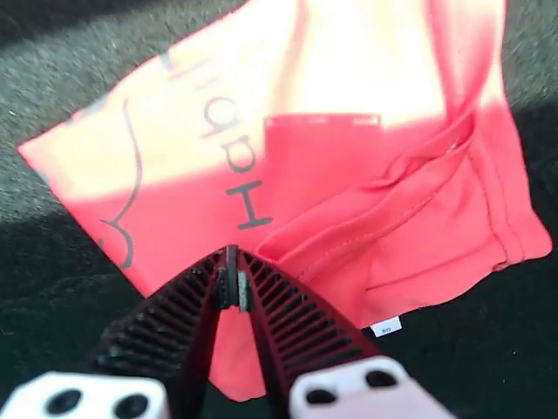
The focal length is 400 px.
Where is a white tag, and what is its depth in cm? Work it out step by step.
Location: (384, 328)
Edges: (373, 332), (400, 321)
Span in the image = sqrt((400 - 373)**2 + (332 - 321)**2) = 29 px
True span ~ 1.4 cm
Distance from the camera = focal length * true span / span in the image = 400 * 1.4 / 29 = 19.3 cm
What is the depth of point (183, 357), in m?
0.086
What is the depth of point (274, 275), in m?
0.117
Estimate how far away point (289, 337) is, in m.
0.092
